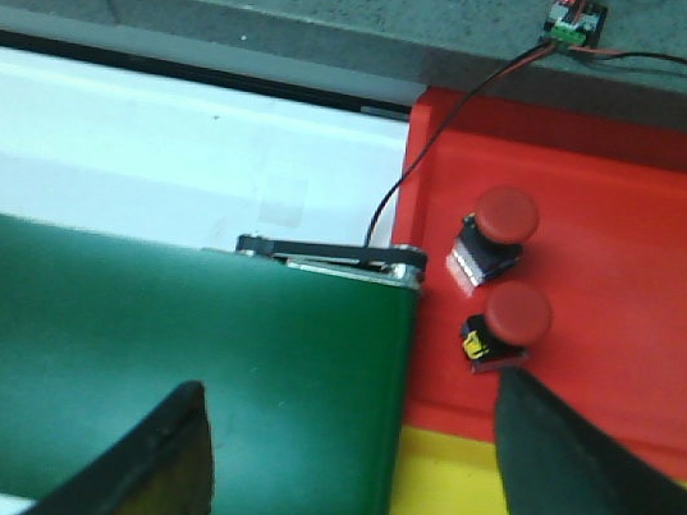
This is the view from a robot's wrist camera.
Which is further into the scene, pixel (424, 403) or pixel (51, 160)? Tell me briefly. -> Probably pixel (51, 160).
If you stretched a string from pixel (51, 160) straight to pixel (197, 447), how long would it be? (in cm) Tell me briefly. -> Best guess: 41.5 centimetres.
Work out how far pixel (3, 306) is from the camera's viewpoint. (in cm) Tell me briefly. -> Pixel (3, 306) sits about 34.5 centimetres away.
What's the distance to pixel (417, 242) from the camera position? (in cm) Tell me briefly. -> It's roughly 43.2 centimetres from the lens.
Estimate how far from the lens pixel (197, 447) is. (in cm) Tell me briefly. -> Somewhere near 10.1 centimetres.
